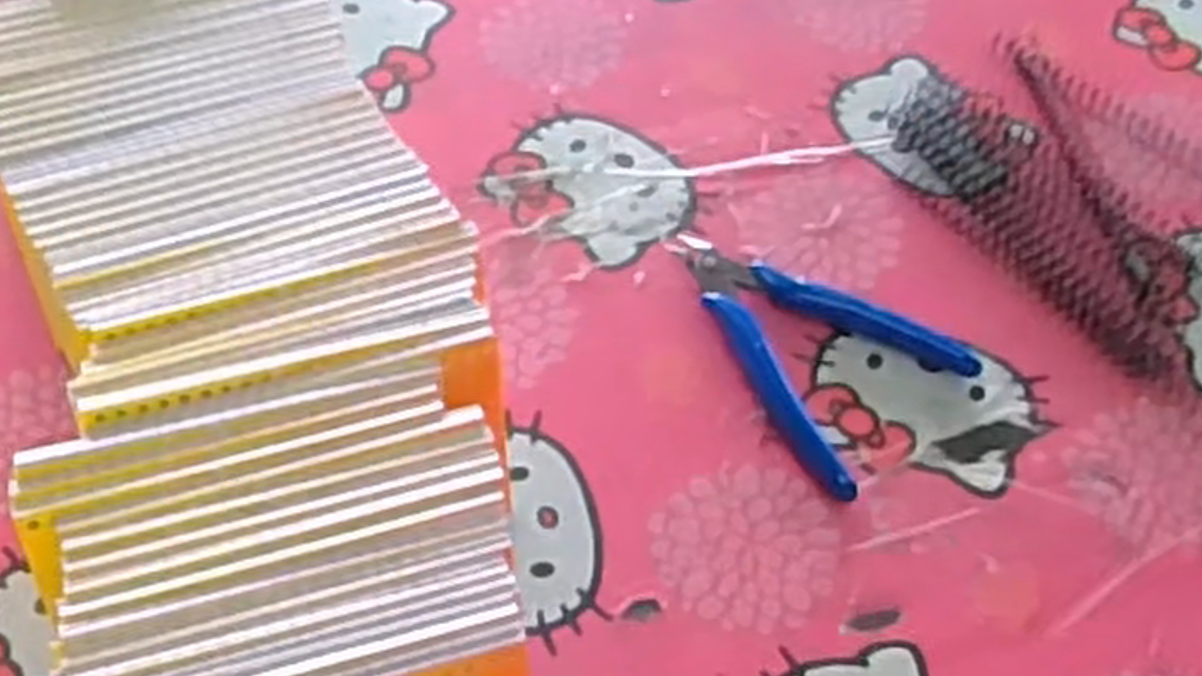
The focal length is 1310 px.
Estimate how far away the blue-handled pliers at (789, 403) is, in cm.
51.2
